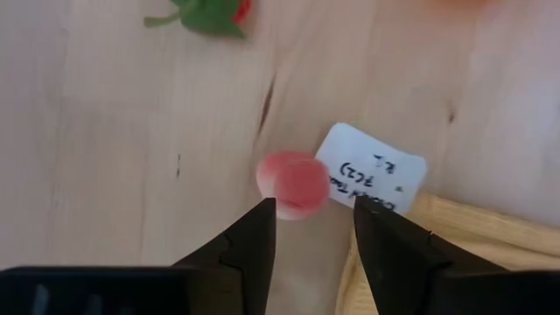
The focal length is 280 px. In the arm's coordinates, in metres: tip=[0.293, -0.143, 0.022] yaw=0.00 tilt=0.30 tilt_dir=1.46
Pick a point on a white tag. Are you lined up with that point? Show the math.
White tag: pixel (374, 171)
Going straight down, the gripper lands at: (308, 209)
Error right in the image ≈ 0.026 m
Error up in the image ≈ 0.015 m
Image right, in the arm's axes = (cos(yaw), sin(yaw)) = (cos(0.00), sin(0.00)) = (1.000, 0.000)
Image up, in the arm's axes = (-sin(yaw), cos(yaw)) = (0.000, 1.000)
Move = error right × image right + error up × image up = 0.026 × (1.000, 0.000) + 0.015 × (0.000, 1.000) = (0.026, 0.015) m
Target = tip + move = (0.293, -0.143) + (0.026, 0.015) = (0.319, -0.128) m
Length of the move = √(0.026² + 0.015²) = 0.030 m
Lined up (within 0.02 m)? 0.030 ≥ 0.02, so no
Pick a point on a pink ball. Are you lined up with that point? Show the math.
Pink ball: pixel (292, 174)
Going straight down, the gripper lands at: (308, 209)
Error right in the image ≈ -0.007 m
Error up in the image ≈ 0.015 m
Image right, in the arm's axes = (cos(yaw), sin(yaw)) = (cos(0.00), sin(0.00)) = (1.000, 0.000)
Image up, in the arm's axes = (-sin(yaw), cos(yaw)) = (0.000, 1.000)
Move = error right × image right + error up × image up = -0.007 × (1.000, 0.000) + 0.015 × (0.000, 1.000) = (-0.007, 0.015) m
Target = tip + move = (0.293, -0.143) + (-0.007, 0.015) = (0.286, -0.128) m
Length of the move = √((-0.007)² + 0.015²) = 0.017 m
Lined up (within 0.02 m)? 0.017 < 0.02, so yes
